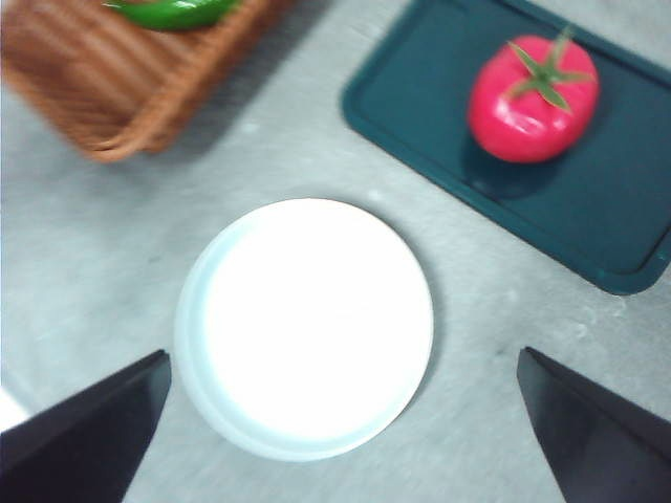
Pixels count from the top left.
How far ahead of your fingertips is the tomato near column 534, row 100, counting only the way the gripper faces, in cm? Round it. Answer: 20 centimetres
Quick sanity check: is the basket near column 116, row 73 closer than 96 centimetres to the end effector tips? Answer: yes
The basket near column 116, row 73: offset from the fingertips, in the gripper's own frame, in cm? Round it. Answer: left: 20 centimetres; up: 7 centimetres; forward: 35 centimetres
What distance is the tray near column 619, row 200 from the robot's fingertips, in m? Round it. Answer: 0.29 metres
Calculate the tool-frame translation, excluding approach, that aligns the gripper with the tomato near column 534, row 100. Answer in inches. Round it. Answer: right: 5 inches; up: 2 inches
